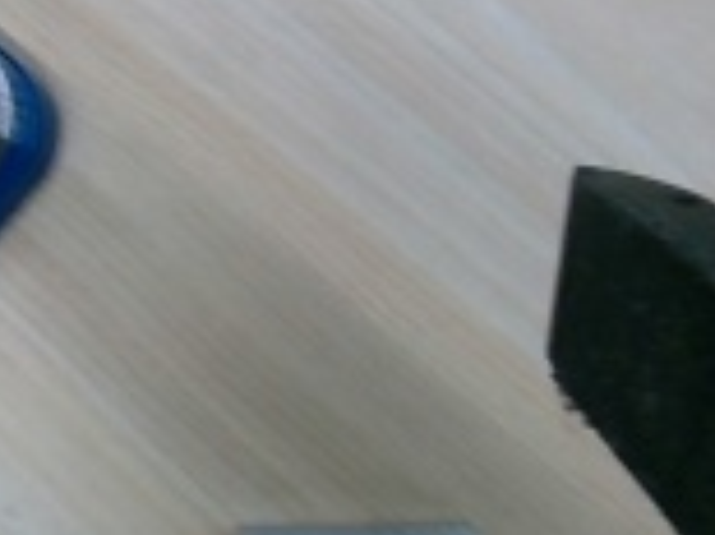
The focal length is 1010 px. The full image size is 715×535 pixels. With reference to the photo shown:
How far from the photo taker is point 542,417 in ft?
0.565

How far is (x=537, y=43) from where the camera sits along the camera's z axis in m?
0.179

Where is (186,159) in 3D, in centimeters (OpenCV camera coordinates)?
(-3.0, -1.9, 17.1)

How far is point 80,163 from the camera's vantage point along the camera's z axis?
0.553 feet

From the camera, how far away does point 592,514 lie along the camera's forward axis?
171mm

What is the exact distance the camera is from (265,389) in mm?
168

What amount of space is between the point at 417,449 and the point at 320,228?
3.9 centimetres

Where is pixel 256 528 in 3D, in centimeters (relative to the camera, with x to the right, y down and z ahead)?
(-1.6, 4.0, 16.1)

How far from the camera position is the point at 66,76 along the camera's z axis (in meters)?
0.170

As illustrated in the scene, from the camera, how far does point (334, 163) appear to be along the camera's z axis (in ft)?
0.568

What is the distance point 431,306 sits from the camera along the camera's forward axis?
17.2 cm

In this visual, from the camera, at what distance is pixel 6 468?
16.1 centimetres

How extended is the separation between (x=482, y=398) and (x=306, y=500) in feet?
0.107

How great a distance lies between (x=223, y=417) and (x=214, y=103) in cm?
5.3

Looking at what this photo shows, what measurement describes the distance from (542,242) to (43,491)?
0.301 feet

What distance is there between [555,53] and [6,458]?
11.6 centimetres

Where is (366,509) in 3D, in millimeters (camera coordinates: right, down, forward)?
(0, 38, 167)
